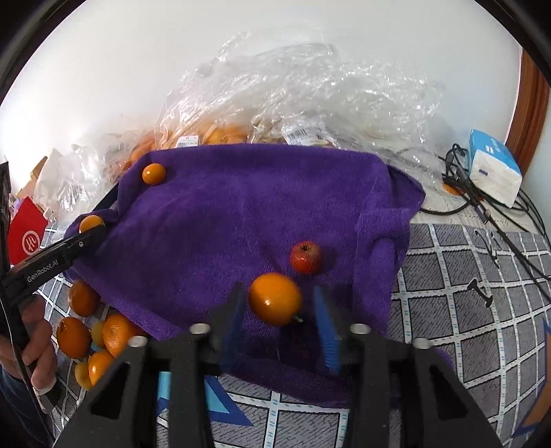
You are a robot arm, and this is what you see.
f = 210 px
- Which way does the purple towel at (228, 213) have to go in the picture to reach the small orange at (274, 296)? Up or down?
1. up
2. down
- 2
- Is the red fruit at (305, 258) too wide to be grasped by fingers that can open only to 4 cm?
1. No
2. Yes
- 1
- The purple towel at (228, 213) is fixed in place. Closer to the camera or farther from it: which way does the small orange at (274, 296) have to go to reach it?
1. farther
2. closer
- 1
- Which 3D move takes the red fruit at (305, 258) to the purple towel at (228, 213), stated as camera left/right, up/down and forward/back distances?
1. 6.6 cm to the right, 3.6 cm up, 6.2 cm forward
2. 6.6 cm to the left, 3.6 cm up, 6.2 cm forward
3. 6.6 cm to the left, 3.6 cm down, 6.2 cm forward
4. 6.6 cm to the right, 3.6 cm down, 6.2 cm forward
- 2
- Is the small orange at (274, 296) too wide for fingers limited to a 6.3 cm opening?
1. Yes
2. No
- 2
